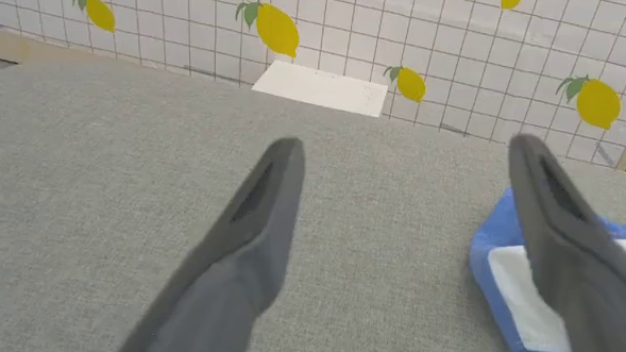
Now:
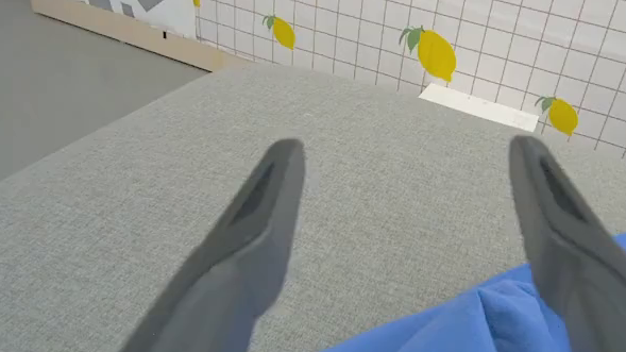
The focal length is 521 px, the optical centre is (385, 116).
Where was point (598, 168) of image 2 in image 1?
[431, 152]
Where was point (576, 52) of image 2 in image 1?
[418, 20]
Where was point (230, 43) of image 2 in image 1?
[35, 28]
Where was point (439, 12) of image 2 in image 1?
out of view
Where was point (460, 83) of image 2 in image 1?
[306, 58]
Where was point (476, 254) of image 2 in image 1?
[295, 278]
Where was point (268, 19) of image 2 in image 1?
out of view
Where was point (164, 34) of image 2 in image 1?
out of view
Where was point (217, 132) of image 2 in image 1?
out of view
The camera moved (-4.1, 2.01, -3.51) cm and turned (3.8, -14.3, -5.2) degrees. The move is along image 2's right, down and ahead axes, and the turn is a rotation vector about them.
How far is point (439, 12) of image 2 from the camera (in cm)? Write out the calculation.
In image 1: out of view, so can't triangulate
Estimated depth ~ 96.1 cm
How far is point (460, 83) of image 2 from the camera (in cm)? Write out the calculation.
In image 1: (306, 58)
Lens distortion: small
With the camera's turn undone = (306, 58) rotated by (-3.8, 14.3, 5.2) degrees = (441, 92)
Parallax in x = 441 - 460 = -19 px
Pixels from centre = 441 - 385 = 56 px
Depth = (focal length * move right - pixels from centre * move ahead) / parallax = (521 * (-4.1) - 56 * (-3.51)) / (-19) = (-2136.1 - (-196.56)) / (-19) = -1939.54 / (-19) = 102.1 cm
